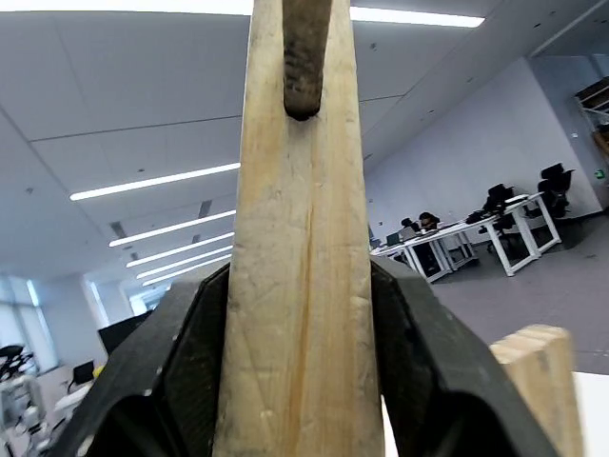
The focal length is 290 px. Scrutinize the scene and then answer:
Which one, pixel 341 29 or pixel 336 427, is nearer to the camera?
pixel 336 427

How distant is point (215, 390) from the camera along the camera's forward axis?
7.3cm

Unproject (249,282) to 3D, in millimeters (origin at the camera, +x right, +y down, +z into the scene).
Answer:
(-13, 9, 76)

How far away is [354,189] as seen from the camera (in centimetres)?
8.8

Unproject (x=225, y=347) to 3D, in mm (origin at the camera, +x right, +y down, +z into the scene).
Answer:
(-19, 26, 74)

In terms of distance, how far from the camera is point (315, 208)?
0.083 meters

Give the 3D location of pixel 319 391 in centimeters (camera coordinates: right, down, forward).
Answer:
(0.5, 3.6, 7.2)

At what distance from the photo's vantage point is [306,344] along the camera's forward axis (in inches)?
2.85

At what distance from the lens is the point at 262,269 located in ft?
0.254

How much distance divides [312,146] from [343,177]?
0.044 feet

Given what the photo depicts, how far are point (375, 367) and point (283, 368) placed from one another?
23 mm

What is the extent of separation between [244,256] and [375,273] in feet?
0.117

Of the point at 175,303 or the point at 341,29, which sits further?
the point at 341,29

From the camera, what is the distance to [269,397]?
0.232 ft

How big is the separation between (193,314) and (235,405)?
2.7cm

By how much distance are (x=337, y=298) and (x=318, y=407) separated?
27 millimetres

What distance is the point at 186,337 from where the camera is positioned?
58mm

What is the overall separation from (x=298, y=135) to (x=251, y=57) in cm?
4.0

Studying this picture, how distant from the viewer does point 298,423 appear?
0.236 feet

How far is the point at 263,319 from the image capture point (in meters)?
0.073
